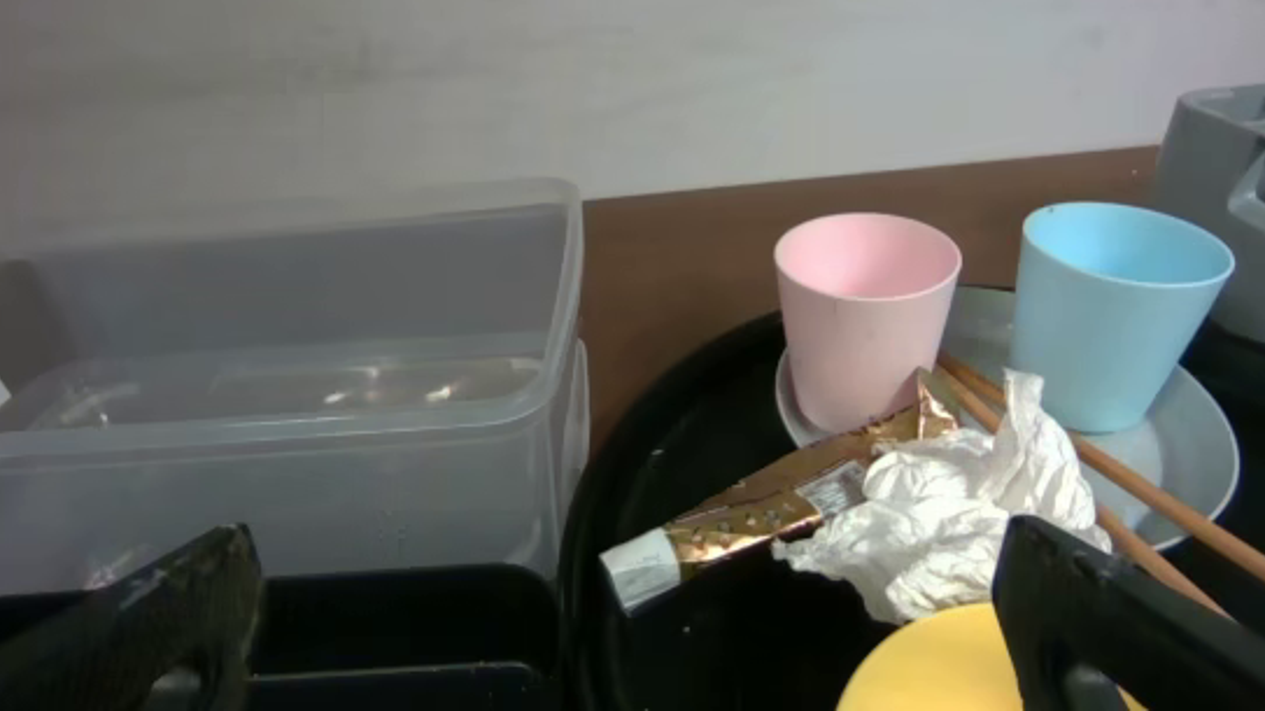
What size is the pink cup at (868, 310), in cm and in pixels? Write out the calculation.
Real size ≈ 9.6 cm
Edges: (867, 213), (870, 422)
Apparent size = √((870 - 867)² + (422 - 213)²) = 209 px
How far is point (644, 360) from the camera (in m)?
0.43
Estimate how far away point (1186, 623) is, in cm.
6.6
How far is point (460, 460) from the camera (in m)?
0.24
